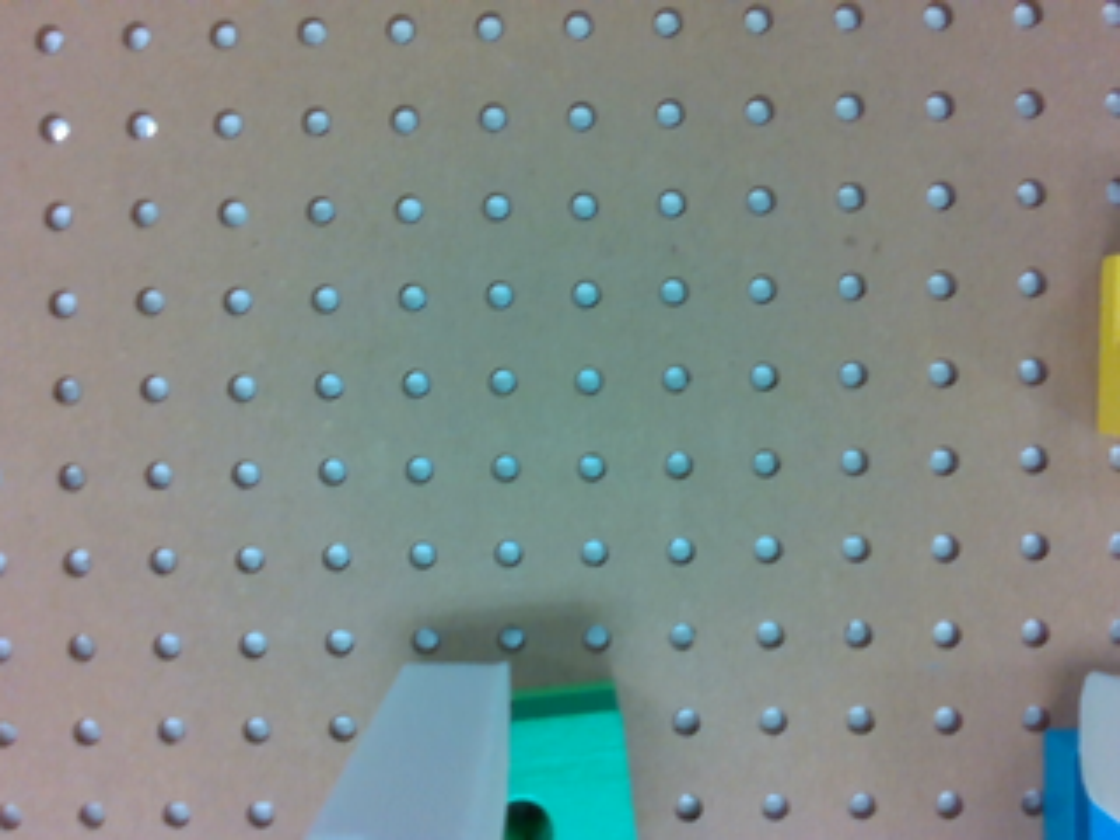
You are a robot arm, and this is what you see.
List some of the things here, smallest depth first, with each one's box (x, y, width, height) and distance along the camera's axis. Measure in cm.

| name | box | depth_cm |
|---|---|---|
| green block | [504, 682, 133, 158] | 28.0 |
| blue block | [1043, 728, 53, 112] | 29.7 |

